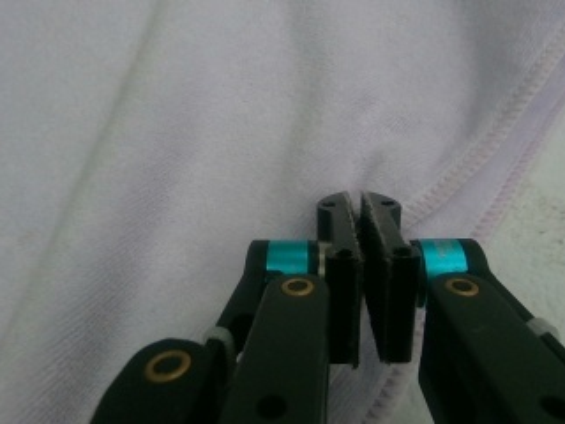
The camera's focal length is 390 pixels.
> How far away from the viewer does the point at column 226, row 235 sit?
0.121 metres
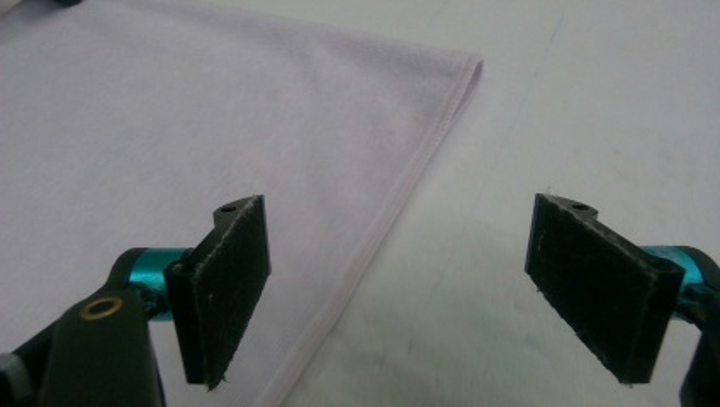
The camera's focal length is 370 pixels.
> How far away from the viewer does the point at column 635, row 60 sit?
0.187 metres
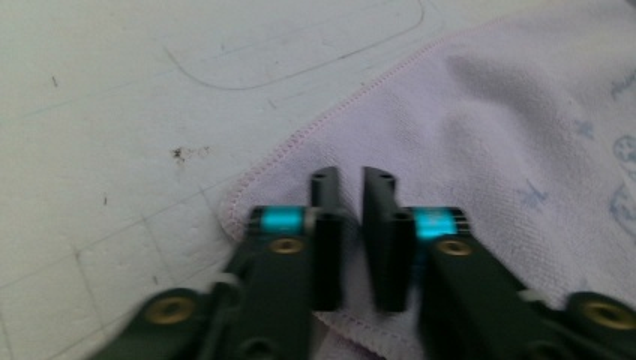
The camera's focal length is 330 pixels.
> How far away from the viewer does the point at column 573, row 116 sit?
0.151 metres
